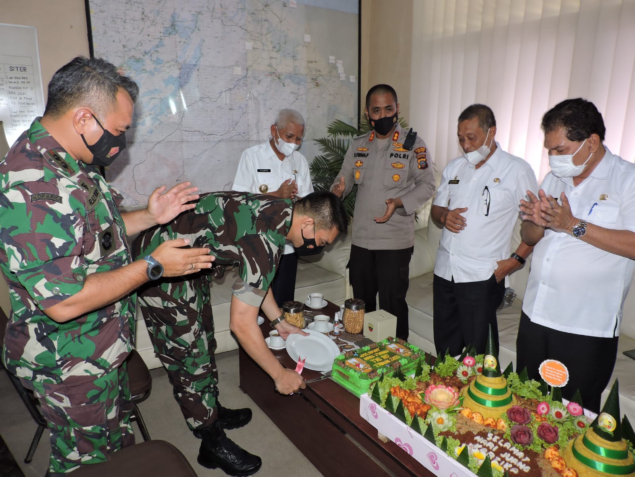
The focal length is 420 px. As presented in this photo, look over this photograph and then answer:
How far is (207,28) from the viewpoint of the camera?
11.0 feet

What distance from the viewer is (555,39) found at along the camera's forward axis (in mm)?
2807

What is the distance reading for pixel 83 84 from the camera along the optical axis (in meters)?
1.18

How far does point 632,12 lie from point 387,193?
67.4 inches

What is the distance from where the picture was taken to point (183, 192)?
1.65 metres

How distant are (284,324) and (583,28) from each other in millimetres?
2581

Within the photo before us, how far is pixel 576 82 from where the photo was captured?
8.95 ft

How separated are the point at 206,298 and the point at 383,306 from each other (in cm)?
119

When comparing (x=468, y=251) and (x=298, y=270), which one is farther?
(x=298, y=270)

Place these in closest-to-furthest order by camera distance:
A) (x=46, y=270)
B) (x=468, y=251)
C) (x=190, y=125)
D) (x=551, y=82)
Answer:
(x=46, y=270) → (x=468, y=251) → (x=551, y=82) → (x=190, y=125)

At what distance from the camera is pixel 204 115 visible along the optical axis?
11.3ft

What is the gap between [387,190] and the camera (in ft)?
8.63

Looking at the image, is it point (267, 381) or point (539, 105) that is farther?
point (539, 105)

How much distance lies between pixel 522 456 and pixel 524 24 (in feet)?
9.39

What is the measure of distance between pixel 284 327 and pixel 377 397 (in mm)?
705

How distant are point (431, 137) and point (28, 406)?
3381 millimetres

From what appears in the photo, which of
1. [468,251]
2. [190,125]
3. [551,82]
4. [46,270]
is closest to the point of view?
[46,270]

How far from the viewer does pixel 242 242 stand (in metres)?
1.50

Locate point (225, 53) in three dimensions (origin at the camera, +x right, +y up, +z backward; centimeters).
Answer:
(-75, 151, -346)

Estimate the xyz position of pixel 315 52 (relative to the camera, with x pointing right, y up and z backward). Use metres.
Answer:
(-0.01, 1.72, -3.92)

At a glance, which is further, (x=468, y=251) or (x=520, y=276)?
(x=520, y=276)

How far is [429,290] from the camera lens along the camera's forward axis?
301cm

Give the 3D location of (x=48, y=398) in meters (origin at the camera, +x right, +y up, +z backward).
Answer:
(-0.78, -0.46, -1.23)
